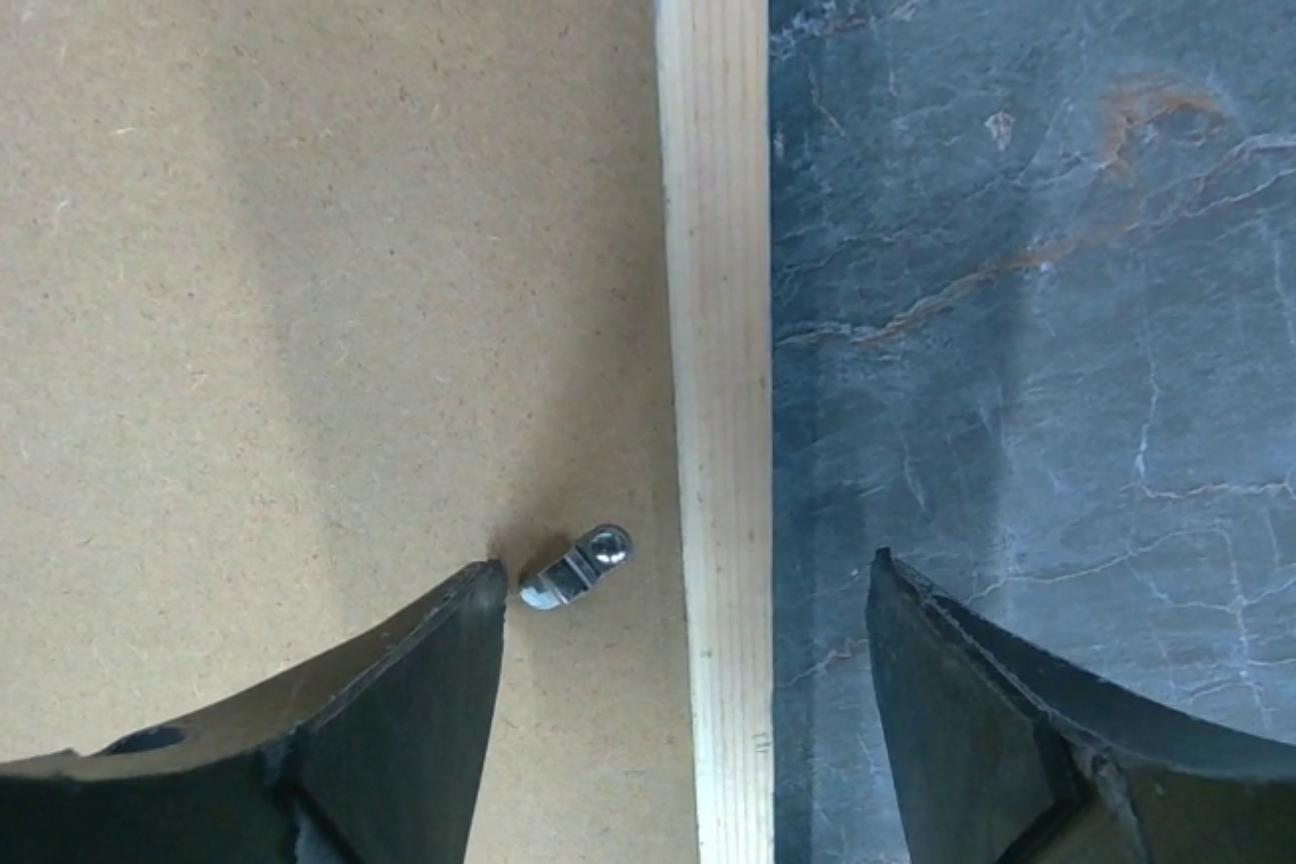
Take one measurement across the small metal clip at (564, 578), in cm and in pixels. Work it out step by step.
Real span ≈ 2.3 cm
Edge pixels: (528, 604), (627, 534)
Span in the image = √((627 - 528)² + (604 - 534)²) = 121 px
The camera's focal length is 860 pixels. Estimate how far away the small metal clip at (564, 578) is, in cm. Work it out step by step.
Distance = focal length · real span / span in the image = 860 · 2.3 / 121 = 16.3 cm
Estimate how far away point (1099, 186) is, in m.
0.131
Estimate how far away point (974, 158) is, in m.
0.131
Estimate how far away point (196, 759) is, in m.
0.064
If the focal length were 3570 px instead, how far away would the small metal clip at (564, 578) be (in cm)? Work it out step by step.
Distance = focal length · real span / span in the image = 3570 · 2.3 / 121 = 67.9 cm
